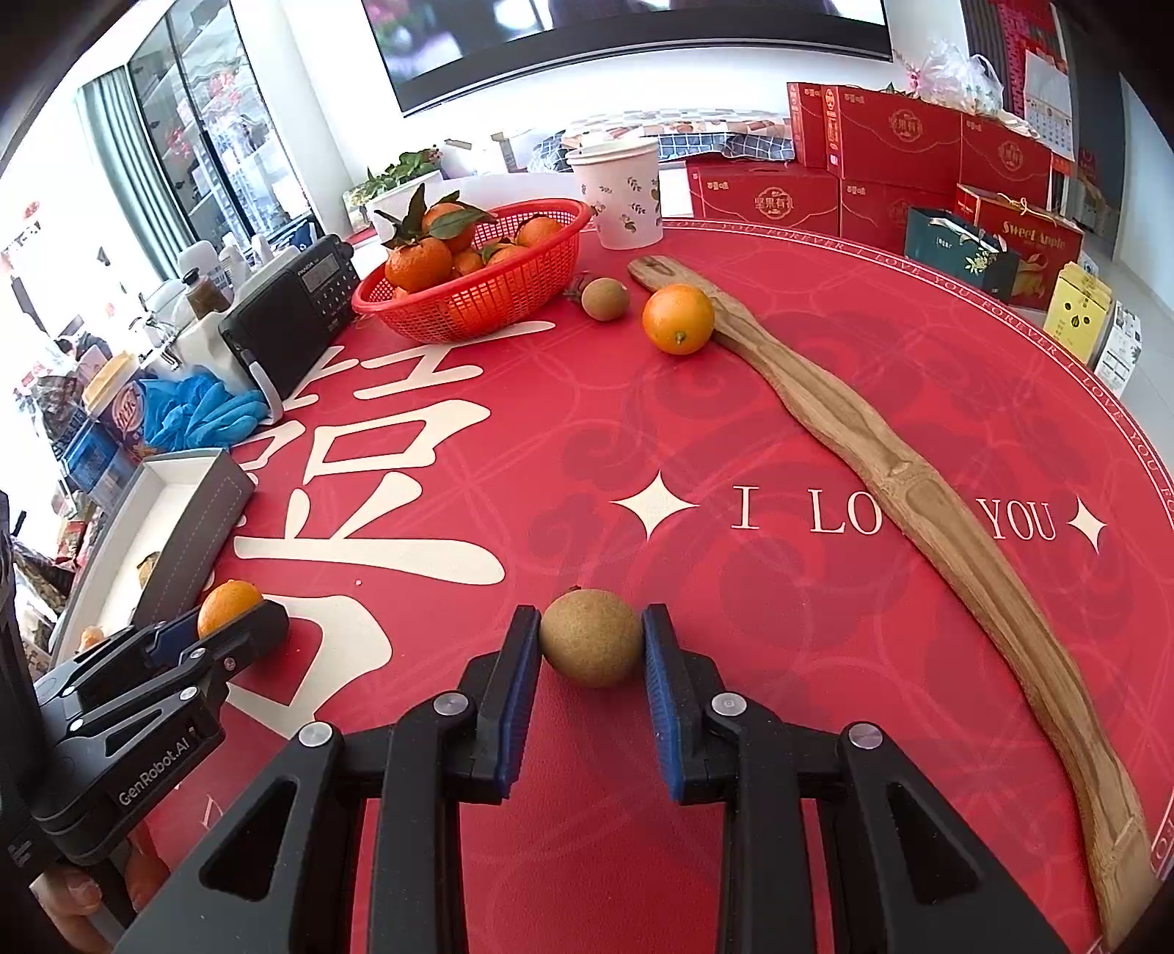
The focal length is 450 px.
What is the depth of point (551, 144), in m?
1.19
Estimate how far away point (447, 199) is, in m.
0.26
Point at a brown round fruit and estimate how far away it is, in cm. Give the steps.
Location: (588, 634)
Edge pixels: (551, 603), (632, 671)
Apparent span = √((632 − 551)² + (671 − 603)²) = 106 px
Real span ≈ 2.6 cm
Depth = focal length × real span ÷ apparent span = 450 × 2.6 ÷ 106 = 11.0 cm
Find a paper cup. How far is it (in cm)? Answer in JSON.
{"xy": [617, 173], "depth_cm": 25.9}
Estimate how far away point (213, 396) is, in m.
0.26
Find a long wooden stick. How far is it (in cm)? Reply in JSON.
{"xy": [910, 492], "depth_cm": 12.7}
